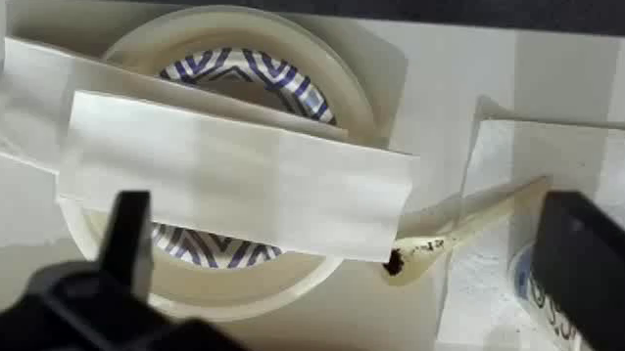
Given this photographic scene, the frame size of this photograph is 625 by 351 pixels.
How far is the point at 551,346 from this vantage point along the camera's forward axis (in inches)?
23.57

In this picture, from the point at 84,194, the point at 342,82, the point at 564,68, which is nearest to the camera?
the point at 84,194

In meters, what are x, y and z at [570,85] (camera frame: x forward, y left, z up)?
(0.550, -0.183, 0.066)

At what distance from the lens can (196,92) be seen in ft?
1.489

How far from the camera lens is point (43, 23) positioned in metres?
0.457

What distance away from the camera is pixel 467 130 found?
542 millimetres

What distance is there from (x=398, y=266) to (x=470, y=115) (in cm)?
12.3

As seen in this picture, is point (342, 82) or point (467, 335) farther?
point (467, 335)

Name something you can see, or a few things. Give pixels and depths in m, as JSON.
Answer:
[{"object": "spoon", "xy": [465, 230], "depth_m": 0.554}]

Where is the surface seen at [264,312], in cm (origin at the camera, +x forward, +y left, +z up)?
(52.4, 3.5, -9.9)

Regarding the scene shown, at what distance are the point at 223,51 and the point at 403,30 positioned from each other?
131 mm

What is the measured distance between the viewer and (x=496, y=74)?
53.7 cm

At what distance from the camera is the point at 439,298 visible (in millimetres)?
568

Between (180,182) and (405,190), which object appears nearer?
(180,182)

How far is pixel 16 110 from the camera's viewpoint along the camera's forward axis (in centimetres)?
45.3

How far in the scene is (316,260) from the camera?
527 mm

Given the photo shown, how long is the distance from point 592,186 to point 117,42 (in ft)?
1.192

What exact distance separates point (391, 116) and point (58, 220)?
0.250 meters
